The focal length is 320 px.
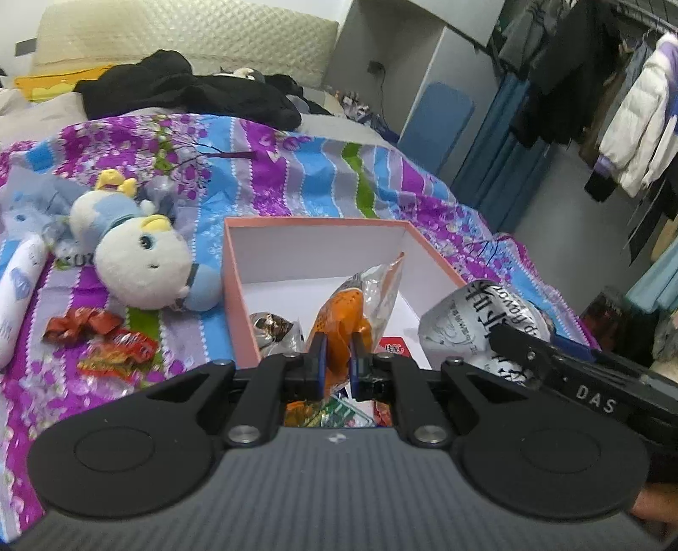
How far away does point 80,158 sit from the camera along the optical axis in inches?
16.69

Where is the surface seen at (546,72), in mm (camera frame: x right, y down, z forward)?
(833, -776, 883)

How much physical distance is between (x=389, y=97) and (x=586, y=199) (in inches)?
59.56

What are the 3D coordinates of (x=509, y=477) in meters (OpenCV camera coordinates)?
(0.031, 0.039, 0.042)

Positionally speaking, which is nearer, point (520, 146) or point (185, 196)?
point (185, 196)

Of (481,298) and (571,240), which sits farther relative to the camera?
(571,240)

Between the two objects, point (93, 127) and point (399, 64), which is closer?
point (93, 127)

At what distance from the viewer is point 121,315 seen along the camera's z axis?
1.135 feet

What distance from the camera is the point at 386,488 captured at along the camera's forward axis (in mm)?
44

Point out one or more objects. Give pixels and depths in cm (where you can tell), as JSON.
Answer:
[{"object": "salmon-pink box", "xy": [237, 271]}, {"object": "clothes rack", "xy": [615, 85]}, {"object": "striped purple bedspread", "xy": [339, 178], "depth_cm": 72.9}, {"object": "orange snack packet", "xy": [343, 316], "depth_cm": 14.6}, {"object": "white tube", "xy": [17, 293]}]

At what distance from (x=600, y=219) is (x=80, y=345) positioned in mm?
2429

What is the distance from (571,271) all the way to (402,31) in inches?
79.10

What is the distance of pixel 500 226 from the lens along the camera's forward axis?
2171mm

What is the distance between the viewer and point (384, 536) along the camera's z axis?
34 mm

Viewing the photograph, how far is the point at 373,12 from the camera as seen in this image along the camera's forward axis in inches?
61.62

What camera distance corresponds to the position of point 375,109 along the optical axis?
1995 millimetres

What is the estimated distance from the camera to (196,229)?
499mm

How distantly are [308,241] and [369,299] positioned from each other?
1.057ft
